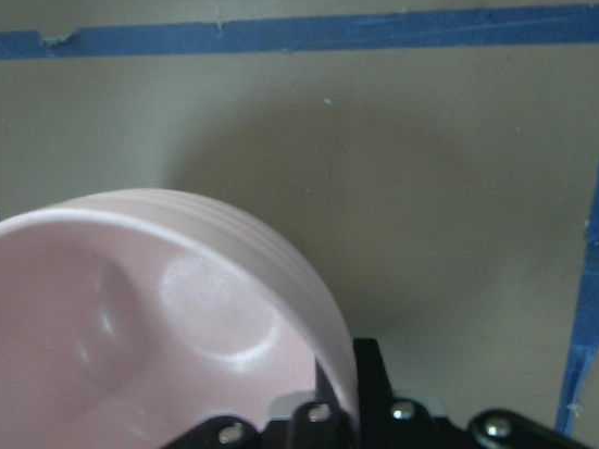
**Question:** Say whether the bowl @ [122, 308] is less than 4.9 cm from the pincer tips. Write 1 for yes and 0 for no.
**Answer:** 0

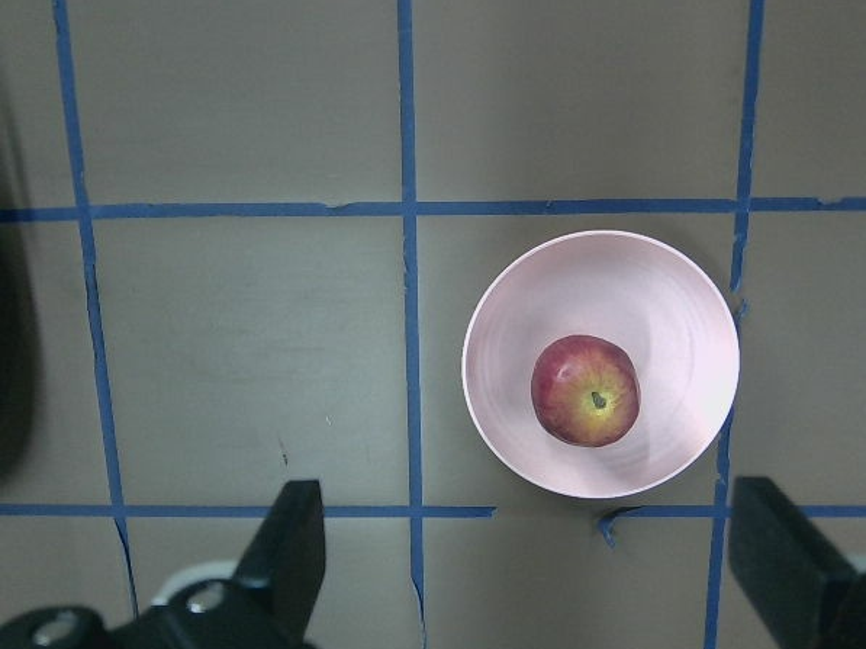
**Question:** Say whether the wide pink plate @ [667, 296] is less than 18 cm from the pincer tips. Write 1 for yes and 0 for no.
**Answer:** 0

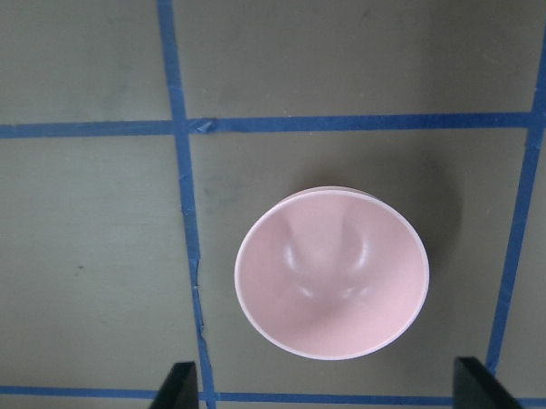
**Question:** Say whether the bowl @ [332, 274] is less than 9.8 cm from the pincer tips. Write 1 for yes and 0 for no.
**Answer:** 0

